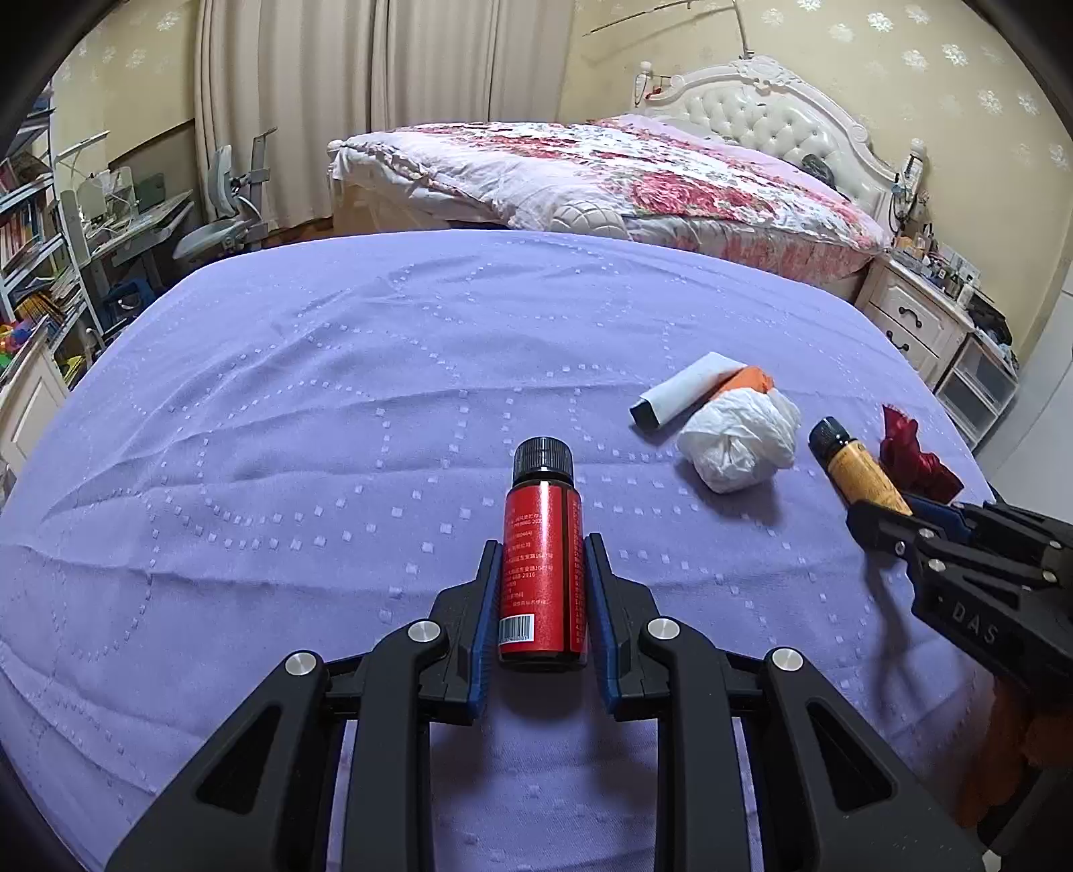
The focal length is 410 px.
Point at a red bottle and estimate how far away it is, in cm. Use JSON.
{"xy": [542, 594], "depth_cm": 9.9}
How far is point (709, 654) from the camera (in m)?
0.068
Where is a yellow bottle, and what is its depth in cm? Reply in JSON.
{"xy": [847, 461], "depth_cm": 15.9}
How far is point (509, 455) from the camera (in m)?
0.163
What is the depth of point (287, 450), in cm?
15.4
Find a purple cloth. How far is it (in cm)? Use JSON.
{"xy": [281, 461], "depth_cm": 14.9}
